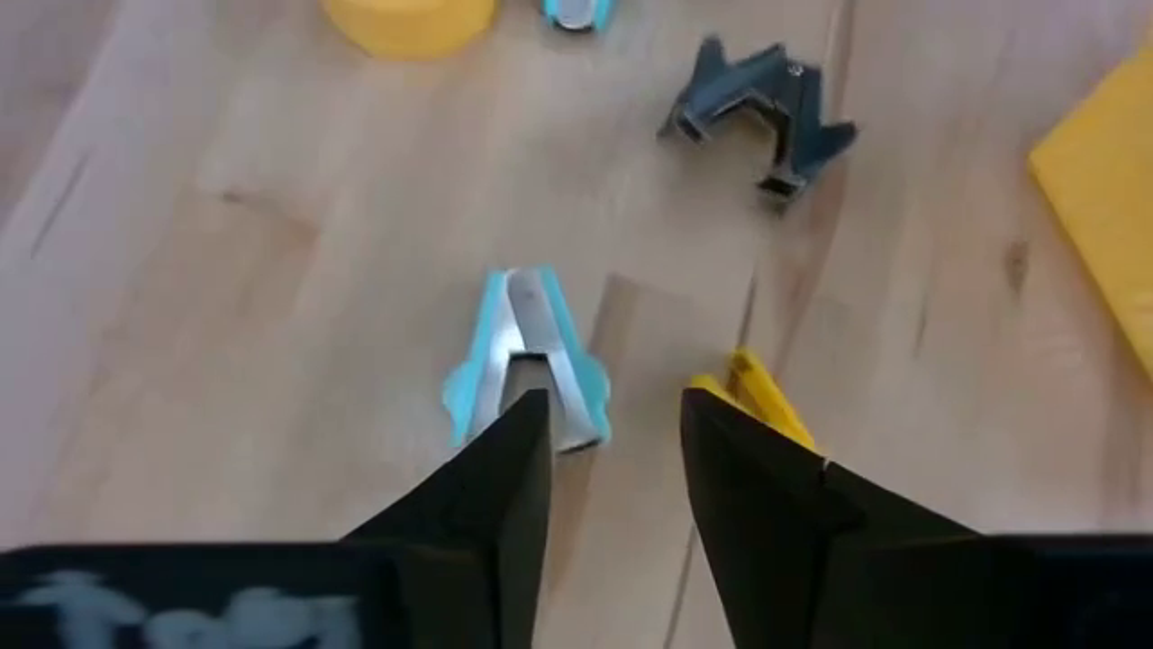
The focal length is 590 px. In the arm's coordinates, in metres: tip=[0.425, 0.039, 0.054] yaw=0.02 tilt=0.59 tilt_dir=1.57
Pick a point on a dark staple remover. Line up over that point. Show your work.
Dark staple remover: at (766, 83)
Going straight down, the gripper lands at: (611, 434)
Error right in the picture ≈ 0.048 m
Error up in the picture ≈ 0.106 m
Picture right, in the arm's axes = (cos(yaw), sin(yaw)) = (cos(0.02), sin(0.02)) = (1.000, 0.020)
Picture up, in the arm's axes = (-sin(yaw), cos(yaw)) = (-0.020, 1.000)
Move = error right × picture right + error up × picture up = 0.048 × (1.000, 0.020) + 0.106 × (-0.020, 1.000) = (0.046, 0.107) m
New position = tip + move = (0.425, 0.039) + (0.046, 0.107) = (0.471, 0.146) m
Distance to move = √(0.046² + 0.107²) = 0.116 m
Lined up before the move (within 0.02 m)? 0.116 ≥ 0.02, so no
